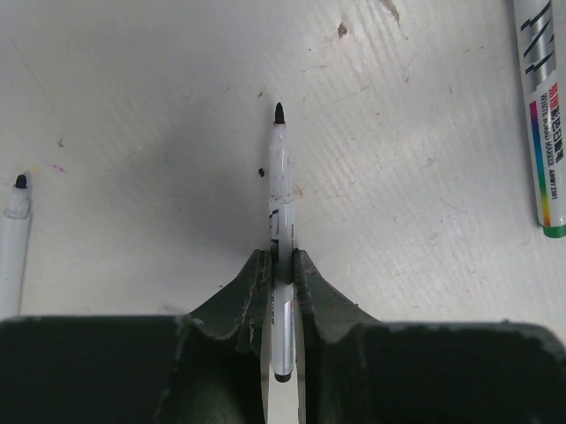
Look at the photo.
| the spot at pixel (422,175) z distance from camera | 14.1 cm. |
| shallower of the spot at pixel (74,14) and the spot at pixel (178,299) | The spot at pixel (74,14). |
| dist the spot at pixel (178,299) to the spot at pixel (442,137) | 13.4 cm. |
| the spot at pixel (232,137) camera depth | 13.1 cm. |
